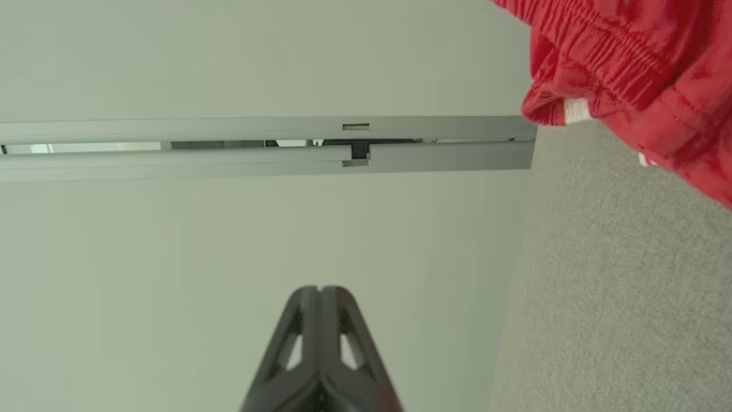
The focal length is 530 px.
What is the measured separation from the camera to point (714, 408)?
0.577ft

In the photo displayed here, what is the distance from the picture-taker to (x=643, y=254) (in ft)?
0.685

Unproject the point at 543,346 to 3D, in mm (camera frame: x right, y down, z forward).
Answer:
(96, 76, 293)

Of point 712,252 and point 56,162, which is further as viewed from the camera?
point 56,162

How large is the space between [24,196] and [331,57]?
284 millimetres

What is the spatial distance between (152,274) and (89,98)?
0.495ft

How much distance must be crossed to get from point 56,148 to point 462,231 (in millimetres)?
370

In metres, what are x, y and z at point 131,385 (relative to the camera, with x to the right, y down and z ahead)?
(-0.229, 0.175, 0.485)

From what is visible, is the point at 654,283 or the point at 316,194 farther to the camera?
the point at 316,194

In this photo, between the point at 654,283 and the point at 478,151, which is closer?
the point at 654,283

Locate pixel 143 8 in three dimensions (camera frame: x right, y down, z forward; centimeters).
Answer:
(-17.8, -15.9, 42.0)

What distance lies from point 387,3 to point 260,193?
191 mm

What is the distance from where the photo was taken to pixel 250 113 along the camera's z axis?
1.444 feet

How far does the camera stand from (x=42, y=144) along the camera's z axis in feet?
1.310

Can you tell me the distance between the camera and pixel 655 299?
202 mm

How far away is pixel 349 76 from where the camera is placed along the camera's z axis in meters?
0.462

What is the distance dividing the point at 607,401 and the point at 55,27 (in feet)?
1.513

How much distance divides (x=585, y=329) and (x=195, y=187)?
302 millimetres

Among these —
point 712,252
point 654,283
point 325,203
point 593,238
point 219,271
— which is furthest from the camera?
point 325,203

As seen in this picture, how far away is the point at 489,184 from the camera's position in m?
0.516

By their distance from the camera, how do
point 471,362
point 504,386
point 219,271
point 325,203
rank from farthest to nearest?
point 471,362 > point 325,203 > point 219,271 > point 504,386

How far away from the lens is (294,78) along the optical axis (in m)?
0.452

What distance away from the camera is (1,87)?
1.338 feet
